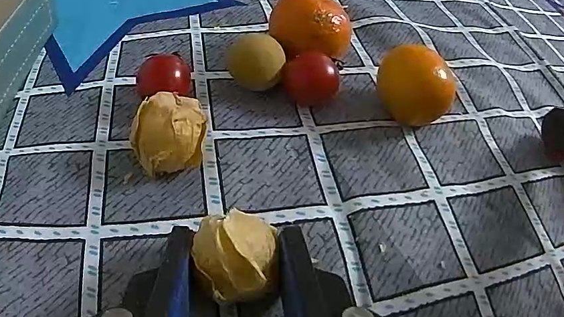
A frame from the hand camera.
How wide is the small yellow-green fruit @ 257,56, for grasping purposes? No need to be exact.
1 inch
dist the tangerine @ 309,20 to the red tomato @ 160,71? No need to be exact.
3 inches
